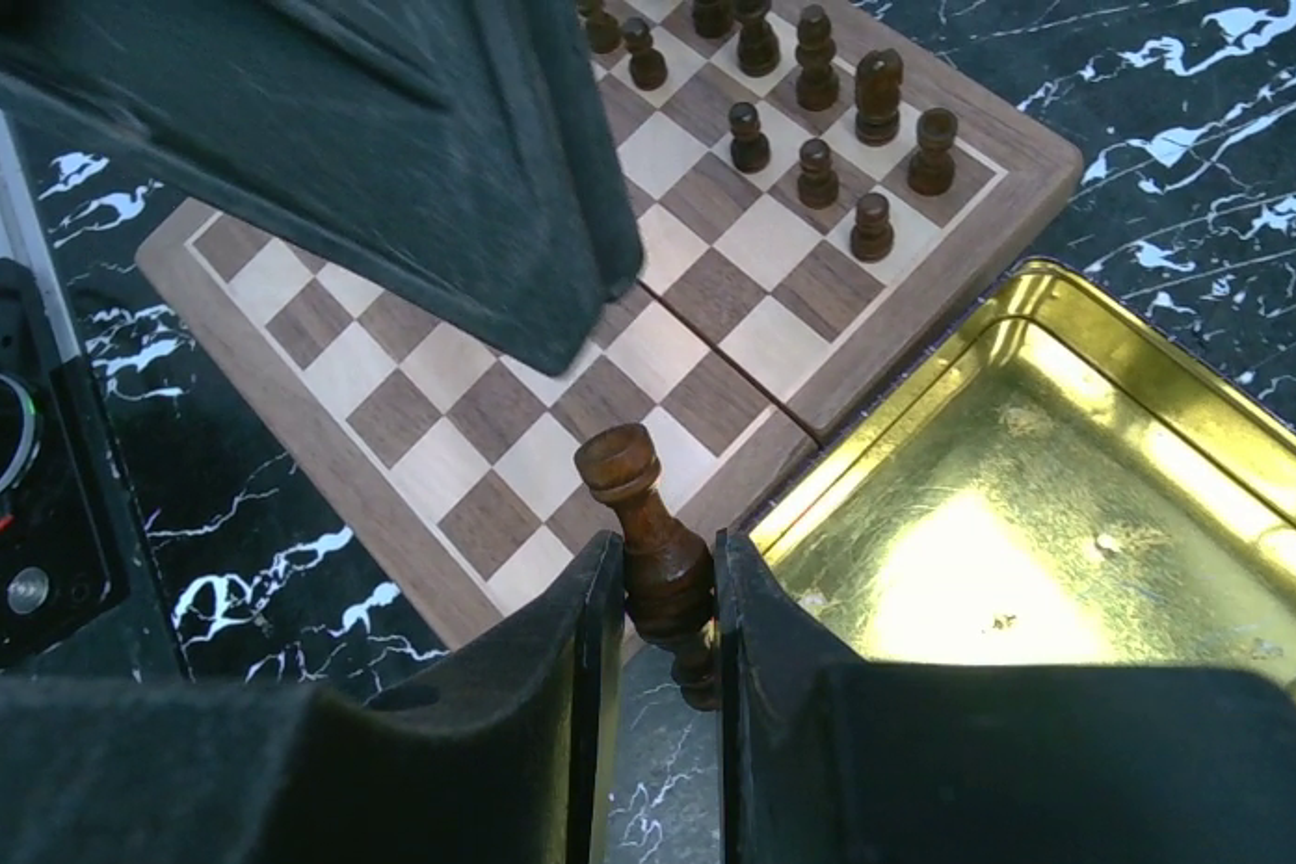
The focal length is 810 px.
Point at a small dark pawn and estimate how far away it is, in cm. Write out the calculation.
Location: (752, 144)
Edge pixels: (747, 102), (751, 171)
Apparent size = sqrt((751 - 747)^2 + (171 - 102)^2) = 69 px
Physical size: about 2.6 cm
Depth = focal length * physical size / apparent size = 810 * 2.6 / 69 = 30.5 cm
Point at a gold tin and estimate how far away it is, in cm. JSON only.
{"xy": [1068, 510], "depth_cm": 27.9}
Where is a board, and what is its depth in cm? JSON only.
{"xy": [811, 316], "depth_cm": 29.3}
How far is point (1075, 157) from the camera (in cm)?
29.1
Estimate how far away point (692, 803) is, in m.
0.283
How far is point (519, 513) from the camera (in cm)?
29.5
